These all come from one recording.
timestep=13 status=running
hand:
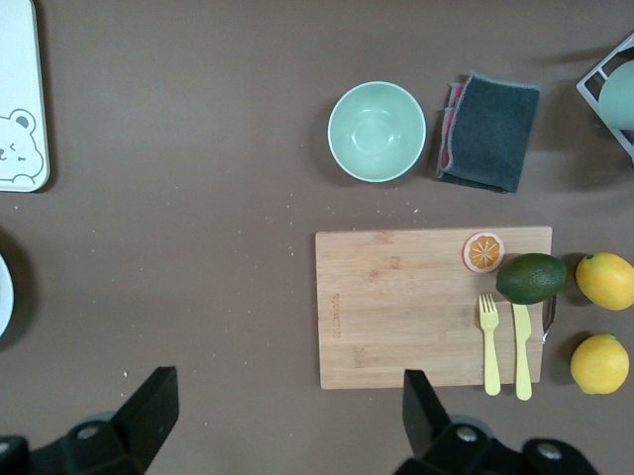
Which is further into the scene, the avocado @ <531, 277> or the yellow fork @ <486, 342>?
The yellow fork sits farther back.
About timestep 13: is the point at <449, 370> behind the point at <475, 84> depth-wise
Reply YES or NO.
YES
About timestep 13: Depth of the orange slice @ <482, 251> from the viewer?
The orange slice @ <482, 251> sits about 52.7 centimeters away.
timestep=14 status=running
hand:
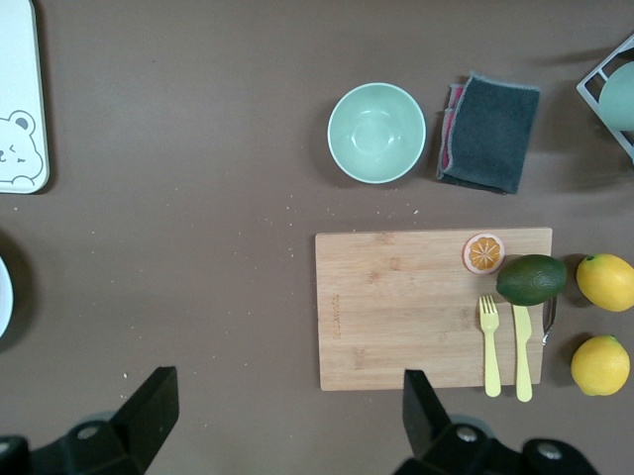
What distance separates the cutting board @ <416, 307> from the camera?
54.6 centimeters from the camera.
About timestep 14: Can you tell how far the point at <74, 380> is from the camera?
59.0 centimeters or so.
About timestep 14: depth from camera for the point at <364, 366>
56.5 centimeters, roughly.
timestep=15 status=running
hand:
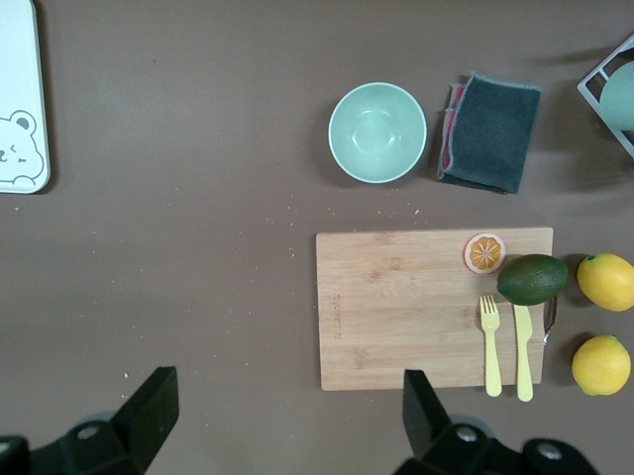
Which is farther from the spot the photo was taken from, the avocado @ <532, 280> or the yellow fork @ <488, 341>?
the yellow fork
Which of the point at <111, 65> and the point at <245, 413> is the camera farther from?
The point at <245, 413> is deeper.
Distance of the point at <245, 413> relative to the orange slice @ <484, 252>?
I get 43.3 centimeters.
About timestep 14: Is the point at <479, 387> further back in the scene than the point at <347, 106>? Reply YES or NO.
YES
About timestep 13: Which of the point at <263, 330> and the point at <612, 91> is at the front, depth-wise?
the point at <612, 91>
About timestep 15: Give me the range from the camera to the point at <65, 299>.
The depth is 56.7 centimeters.
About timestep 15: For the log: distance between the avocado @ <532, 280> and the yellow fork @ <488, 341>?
The distance is about 12.3 centimeters.
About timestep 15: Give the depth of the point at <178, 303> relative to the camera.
The point at <178, 303> sits about 56.6 centimeters away.
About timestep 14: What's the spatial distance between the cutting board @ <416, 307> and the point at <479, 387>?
Somewhere around 17.0 centimeters.
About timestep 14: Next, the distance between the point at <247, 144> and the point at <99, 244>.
My estimate is 26.1 centimeters.
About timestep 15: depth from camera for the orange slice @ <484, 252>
Roughly 52.6 centimeters from the viewpoint.
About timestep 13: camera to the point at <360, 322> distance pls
About 55.3 centimeters from the camera.
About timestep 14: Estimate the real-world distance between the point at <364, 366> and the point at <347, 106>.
They're about 36.6 centimeters apart.
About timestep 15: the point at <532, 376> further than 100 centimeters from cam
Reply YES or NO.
NO
